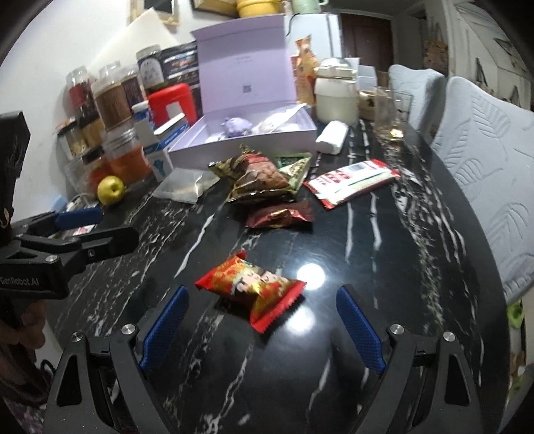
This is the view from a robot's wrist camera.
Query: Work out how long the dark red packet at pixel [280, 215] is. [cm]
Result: 7.0
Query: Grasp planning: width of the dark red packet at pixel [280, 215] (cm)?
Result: 2.5
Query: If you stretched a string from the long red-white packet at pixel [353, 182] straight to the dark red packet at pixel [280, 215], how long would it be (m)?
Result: 0.109
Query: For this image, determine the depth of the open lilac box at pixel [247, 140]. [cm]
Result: 26.3
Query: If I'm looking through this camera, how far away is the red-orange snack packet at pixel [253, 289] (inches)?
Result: 5.1
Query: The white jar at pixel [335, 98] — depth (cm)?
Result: 34.9
